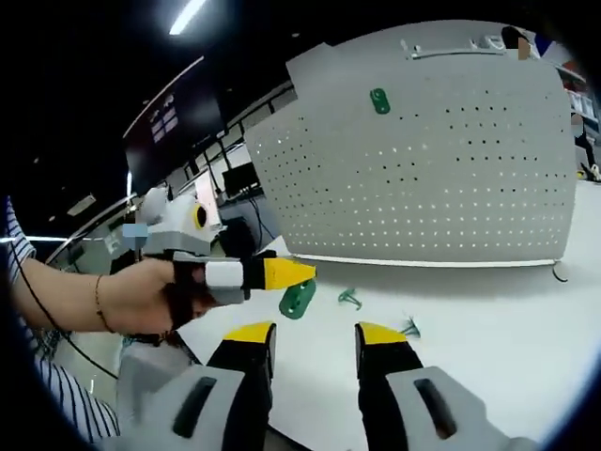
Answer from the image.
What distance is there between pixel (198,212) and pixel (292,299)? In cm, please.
13.1 centimetres
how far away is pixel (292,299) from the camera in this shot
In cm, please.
17.4 centimetres
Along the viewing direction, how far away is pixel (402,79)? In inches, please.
8.4 inches
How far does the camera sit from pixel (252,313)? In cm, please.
40.1 centimetres
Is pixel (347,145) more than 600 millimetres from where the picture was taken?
no
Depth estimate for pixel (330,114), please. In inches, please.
12.2 inches
